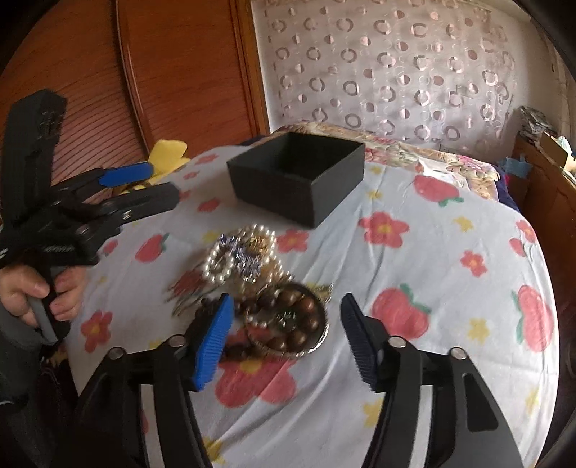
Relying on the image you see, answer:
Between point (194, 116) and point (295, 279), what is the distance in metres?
1.031

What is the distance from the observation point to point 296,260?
202mm

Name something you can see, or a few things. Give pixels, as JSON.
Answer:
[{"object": "wooden bead bracelet", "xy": [288, 320]}]

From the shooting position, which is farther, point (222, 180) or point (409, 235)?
point (222, 180)

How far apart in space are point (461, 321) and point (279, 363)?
0.148 meters

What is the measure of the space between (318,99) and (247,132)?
3.329 ft

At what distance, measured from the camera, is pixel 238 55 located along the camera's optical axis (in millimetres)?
904

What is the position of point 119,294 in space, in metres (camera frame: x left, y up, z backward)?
(0.188, -0.058, -0.192)

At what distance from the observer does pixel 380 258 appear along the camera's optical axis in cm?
19.1

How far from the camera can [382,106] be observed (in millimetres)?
1532

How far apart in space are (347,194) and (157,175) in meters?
0.659

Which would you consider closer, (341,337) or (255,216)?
(341,337)

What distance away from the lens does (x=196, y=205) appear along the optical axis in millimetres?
298

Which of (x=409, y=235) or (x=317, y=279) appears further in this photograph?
(x=409, y=235)

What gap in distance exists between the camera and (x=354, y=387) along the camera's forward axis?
0.381 feet

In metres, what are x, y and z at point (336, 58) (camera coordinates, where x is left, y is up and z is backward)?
(-0.425, 1.606, -1.397)

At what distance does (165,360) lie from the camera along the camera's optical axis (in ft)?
0.198

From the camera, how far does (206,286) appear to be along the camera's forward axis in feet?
0.630
